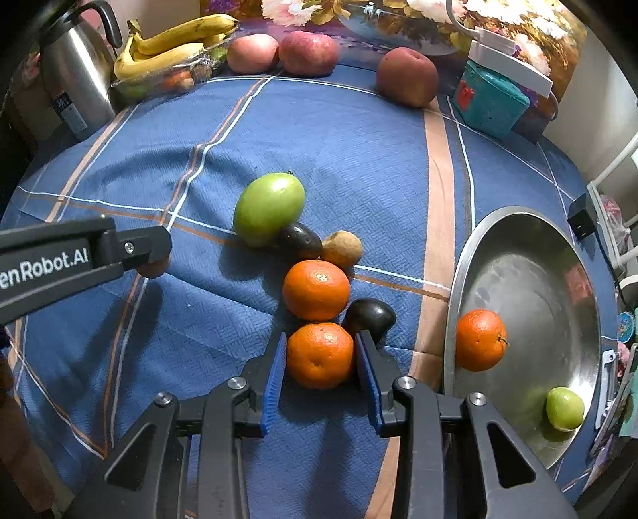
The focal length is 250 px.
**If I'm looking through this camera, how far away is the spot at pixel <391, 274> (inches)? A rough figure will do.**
6

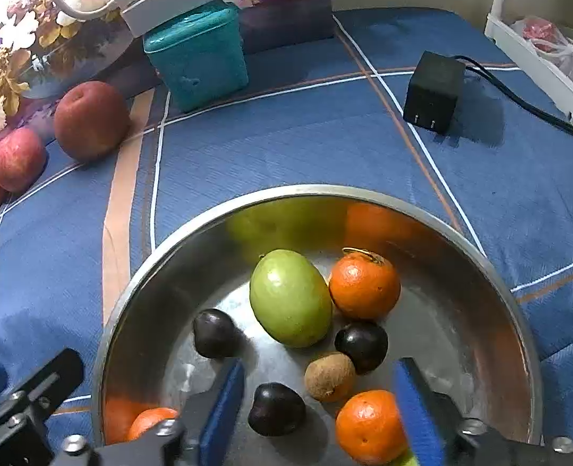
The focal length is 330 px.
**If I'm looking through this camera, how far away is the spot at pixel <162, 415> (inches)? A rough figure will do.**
5

